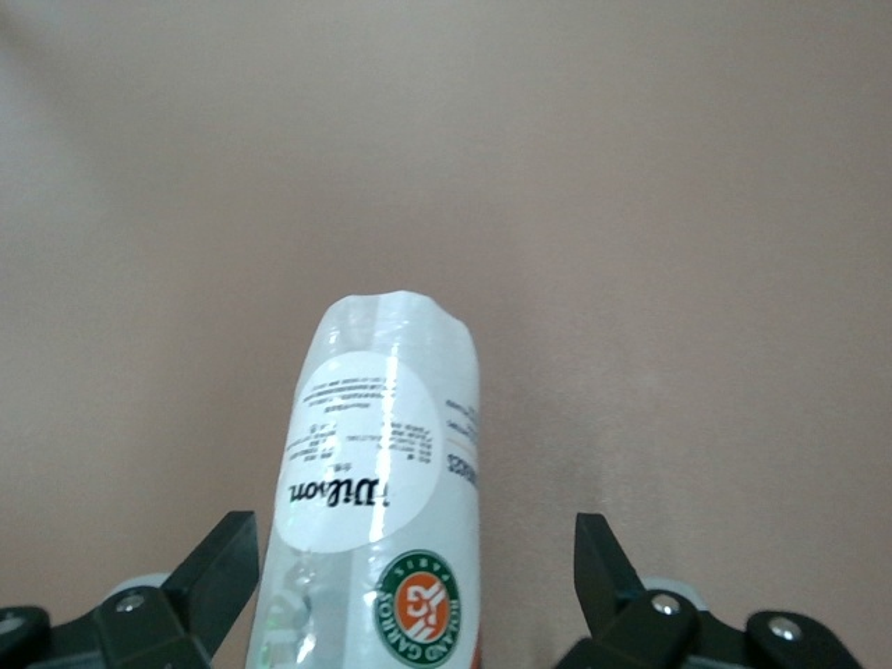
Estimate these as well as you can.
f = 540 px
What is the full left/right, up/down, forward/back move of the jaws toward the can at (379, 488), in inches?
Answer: left 0.5 / up 0.5 / forward 0.5
